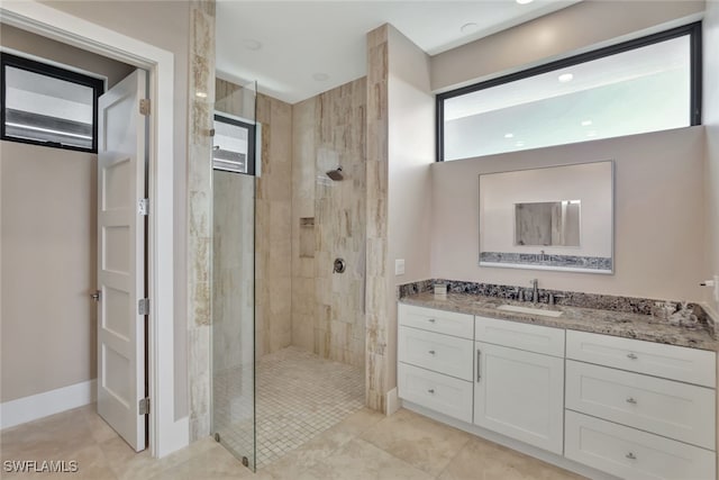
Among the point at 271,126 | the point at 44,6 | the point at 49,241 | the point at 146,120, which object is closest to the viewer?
the point at 44,6

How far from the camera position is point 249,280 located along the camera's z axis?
227 cm

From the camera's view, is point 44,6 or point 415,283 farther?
point 415,283

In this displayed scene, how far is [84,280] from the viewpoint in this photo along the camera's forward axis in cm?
272

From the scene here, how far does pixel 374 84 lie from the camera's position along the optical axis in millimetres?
2666

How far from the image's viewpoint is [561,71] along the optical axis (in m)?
2.54

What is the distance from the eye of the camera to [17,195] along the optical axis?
2418 millimetres

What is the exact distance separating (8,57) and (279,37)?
192cm

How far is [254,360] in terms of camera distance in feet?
6.86

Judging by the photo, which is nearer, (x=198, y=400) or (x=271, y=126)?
(x=198, y=400)

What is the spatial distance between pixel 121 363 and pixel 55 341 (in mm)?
820

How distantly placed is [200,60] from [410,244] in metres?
2.04

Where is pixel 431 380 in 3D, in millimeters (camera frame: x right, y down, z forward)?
(543, 1053, 2514)

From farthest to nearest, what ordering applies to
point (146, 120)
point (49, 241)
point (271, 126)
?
point (271, 126), point (49, 241), point (146, 120)

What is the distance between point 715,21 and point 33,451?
4.57 m

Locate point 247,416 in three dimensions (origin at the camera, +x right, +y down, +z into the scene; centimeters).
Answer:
(-72, 114, 217)

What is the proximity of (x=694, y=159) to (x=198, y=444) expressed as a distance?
3.58m

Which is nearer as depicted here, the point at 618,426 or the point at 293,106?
the point at 618,426

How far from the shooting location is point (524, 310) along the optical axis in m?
2.29

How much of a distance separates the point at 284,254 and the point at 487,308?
253 cm

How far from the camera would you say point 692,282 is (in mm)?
2016

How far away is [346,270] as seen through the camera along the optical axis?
3.68 meters

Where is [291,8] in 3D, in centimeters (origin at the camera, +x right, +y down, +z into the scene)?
(-48, -165, 238)
